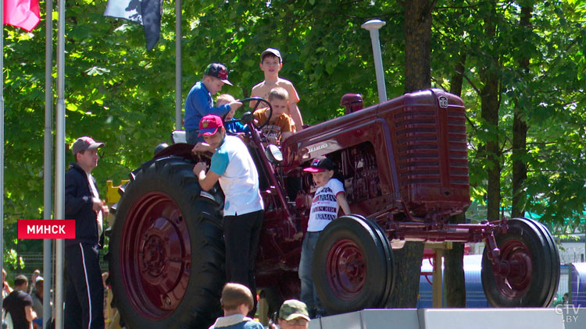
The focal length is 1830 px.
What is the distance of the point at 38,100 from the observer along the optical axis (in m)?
32.9

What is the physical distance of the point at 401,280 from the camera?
24.0 meters

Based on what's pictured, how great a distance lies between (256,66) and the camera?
1107 inches

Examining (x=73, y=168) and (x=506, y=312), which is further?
(x=73, y=168)

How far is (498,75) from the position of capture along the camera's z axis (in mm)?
27016

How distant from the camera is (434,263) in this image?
1030 inches

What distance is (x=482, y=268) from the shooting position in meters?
13.8

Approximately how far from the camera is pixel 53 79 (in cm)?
3219

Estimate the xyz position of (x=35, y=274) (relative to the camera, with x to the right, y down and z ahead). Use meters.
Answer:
(-5.22, 2.24, 37.06)

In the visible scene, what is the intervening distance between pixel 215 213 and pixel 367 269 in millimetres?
2371

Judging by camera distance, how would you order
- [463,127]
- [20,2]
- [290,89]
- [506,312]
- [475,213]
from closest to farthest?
[506,312] → [463,127] → [290,89] → [20,2] → [475,213]

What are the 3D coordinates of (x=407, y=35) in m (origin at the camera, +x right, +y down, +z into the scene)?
(1.59, -1.79, 25.33)

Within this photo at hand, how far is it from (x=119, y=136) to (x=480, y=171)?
6.89 meters

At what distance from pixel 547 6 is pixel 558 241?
18.2 metres

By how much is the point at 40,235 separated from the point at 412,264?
8108mm

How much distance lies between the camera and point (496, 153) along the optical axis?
104ft

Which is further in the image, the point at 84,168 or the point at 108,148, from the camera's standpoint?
the point at 108,148

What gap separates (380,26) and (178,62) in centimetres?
1224

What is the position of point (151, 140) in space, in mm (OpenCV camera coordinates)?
(-2663, -450, 34531)

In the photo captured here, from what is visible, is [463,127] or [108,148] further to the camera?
[108,148]

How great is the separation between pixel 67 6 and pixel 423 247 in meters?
13.9

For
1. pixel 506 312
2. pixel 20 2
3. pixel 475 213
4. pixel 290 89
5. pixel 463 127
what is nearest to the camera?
pixel 506 312

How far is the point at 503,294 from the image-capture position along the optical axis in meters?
13.4
